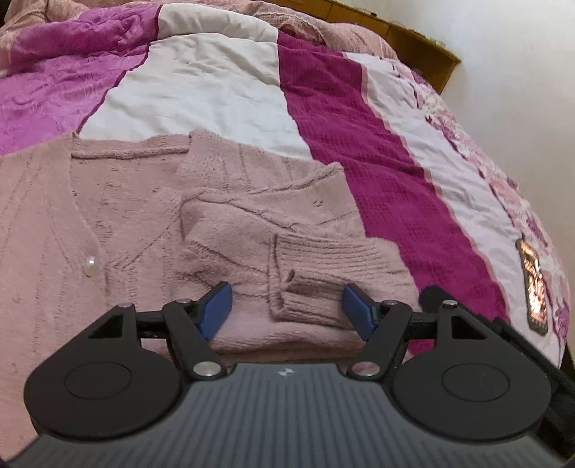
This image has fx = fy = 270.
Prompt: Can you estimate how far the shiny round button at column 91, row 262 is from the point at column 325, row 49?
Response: 64.4 cm

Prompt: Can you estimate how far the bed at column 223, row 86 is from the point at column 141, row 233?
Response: 29.5 cm

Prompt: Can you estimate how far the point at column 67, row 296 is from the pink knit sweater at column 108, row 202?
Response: 9.0 cm

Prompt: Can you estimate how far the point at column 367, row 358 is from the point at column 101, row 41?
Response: 68.1 cm

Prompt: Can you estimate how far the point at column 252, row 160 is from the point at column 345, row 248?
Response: 13.2 cm

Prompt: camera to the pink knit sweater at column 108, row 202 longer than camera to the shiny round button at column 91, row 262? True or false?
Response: true

